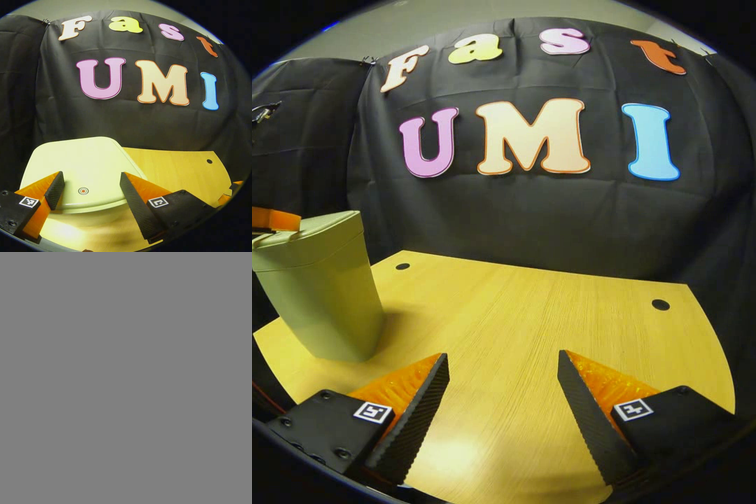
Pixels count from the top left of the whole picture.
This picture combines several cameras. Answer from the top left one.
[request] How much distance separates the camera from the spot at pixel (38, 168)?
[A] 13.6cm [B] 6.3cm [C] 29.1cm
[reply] [A] 13.6cm
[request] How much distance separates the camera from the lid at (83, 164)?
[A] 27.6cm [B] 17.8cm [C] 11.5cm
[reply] [B] 17.8cm
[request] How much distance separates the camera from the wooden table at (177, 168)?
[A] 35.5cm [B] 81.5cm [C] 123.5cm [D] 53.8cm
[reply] [D] 53.8cm
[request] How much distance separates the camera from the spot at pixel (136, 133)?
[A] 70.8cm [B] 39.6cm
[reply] [A] 70.8cm
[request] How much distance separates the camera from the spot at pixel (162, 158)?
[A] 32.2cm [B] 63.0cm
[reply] [B] 63.0cm
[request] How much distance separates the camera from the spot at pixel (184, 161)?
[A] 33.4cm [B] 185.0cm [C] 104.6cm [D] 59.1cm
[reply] [D] 59.1cm
